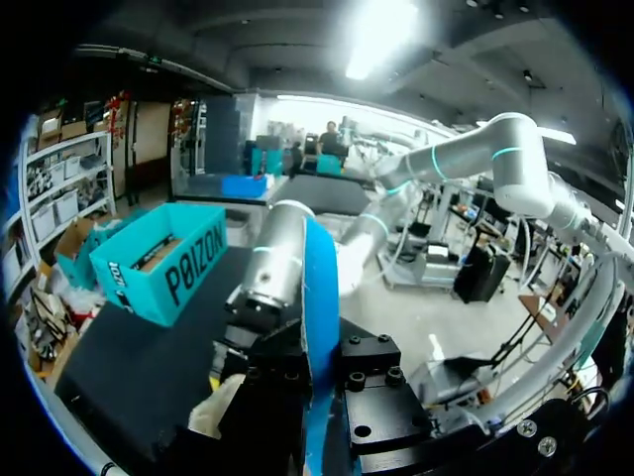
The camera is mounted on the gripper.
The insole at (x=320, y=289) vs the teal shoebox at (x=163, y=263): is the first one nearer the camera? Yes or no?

yes

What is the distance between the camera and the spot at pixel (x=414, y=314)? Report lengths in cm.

158.0

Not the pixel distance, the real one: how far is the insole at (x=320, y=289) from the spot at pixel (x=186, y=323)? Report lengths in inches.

18.7

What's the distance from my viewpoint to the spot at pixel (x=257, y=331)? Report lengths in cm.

29.1

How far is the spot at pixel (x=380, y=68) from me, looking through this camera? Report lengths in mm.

2754

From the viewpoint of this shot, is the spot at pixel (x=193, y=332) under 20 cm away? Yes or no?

no

